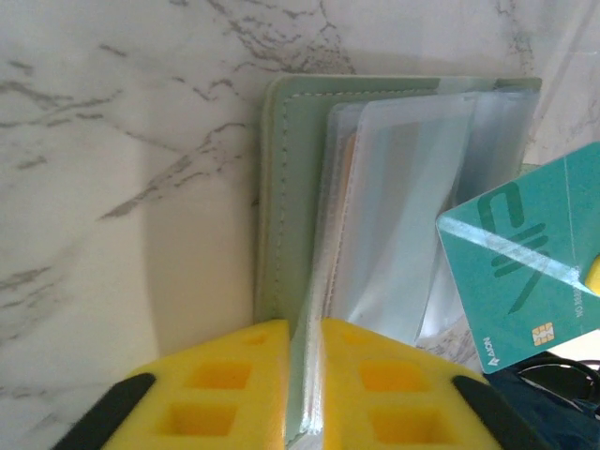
camera depth of the teal card at pixel [526, 254]:
5in
pixel [491, 29] z distance from camera:
5in
the card holder at pixel [292, 187] depth (from camera):
3in
